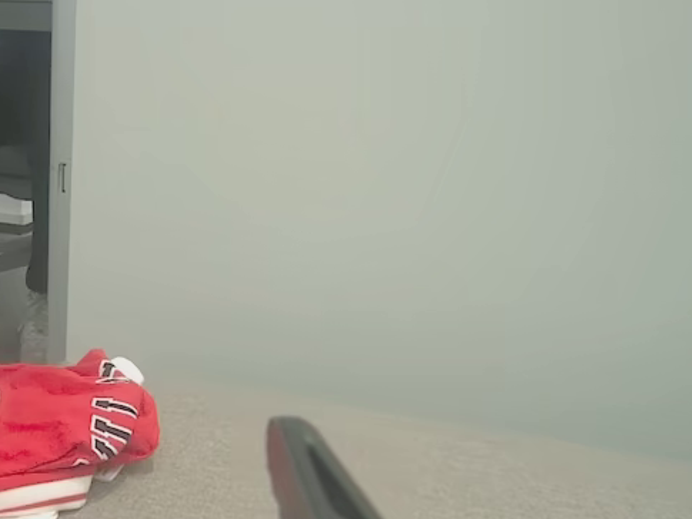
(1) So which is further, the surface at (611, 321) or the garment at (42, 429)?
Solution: The surface at (611, 321).
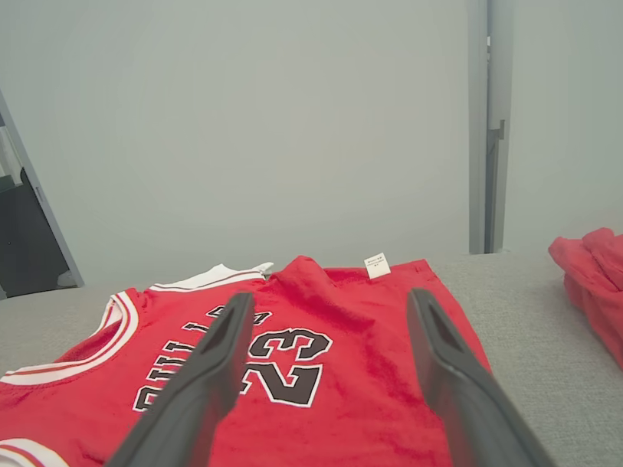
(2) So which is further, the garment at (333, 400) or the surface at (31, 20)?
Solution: The surface at (31, 20).
